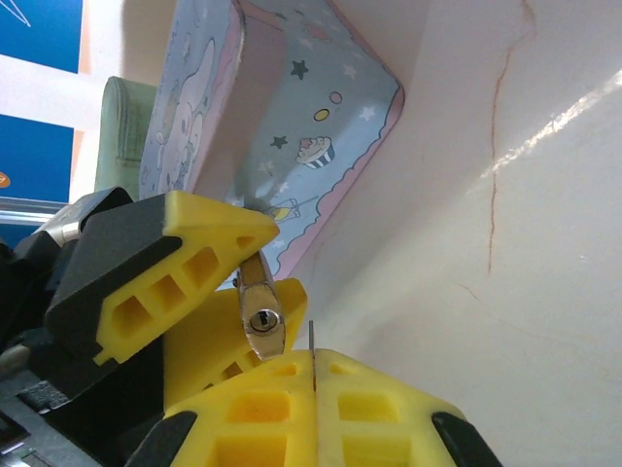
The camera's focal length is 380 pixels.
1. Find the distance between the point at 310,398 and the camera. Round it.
about 3 in
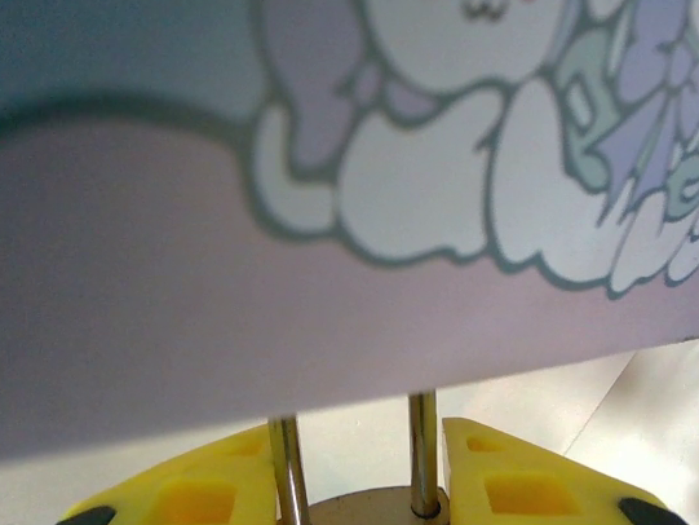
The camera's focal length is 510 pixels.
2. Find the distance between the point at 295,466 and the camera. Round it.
about 3 in
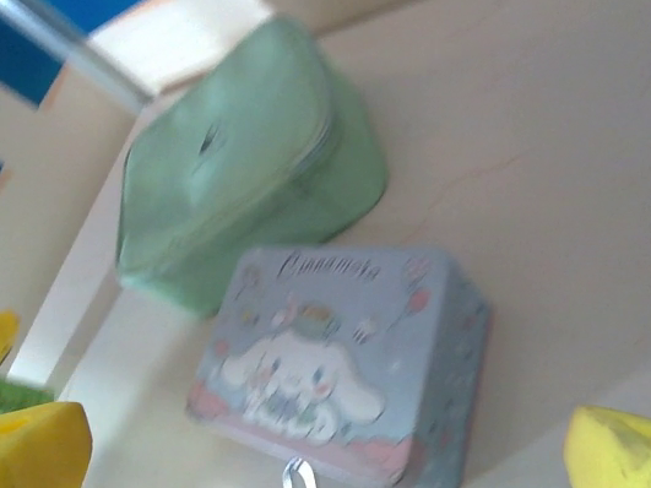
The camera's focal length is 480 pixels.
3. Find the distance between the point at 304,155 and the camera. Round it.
about 14 in
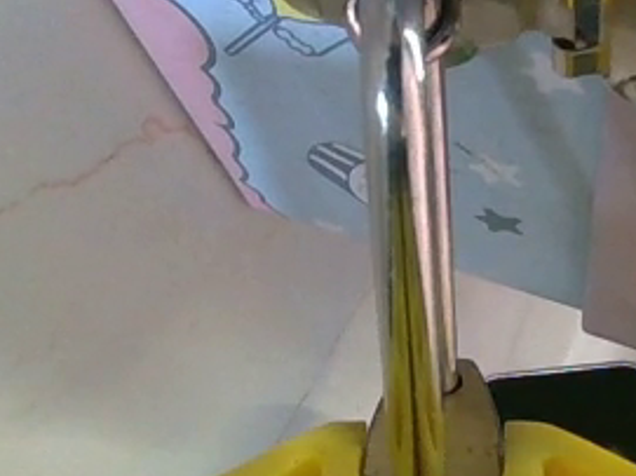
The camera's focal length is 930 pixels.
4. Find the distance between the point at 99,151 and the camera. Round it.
about 5 in
